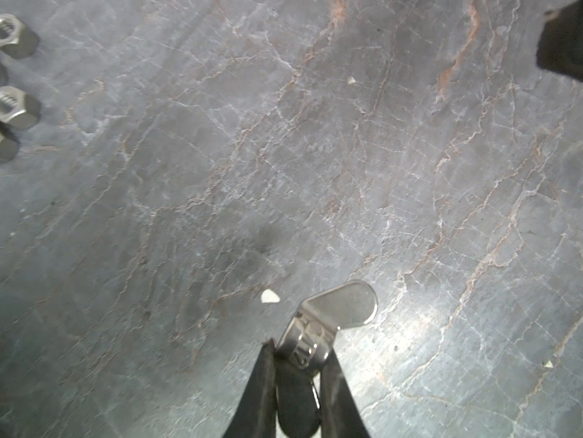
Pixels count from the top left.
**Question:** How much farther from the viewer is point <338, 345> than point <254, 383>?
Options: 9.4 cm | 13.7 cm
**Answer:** 9.4 cm

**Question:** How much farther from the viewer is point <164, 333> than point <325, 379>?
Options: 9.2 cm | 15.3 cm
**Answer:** 9.2 cm

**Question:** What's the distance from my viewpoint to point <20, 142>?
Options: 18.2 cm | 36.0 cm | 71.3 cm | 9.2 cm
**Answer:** 18.2 cm

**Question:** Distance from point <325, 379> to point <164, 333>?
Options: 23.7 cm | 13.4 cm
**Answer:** 13.4 cm

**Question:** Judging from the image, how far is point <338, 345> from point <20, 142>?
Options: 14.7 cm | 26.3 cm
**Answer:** 26.3 cm

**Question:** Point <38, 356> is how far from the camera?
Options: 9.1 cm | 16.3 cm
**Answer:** 16.3 cm

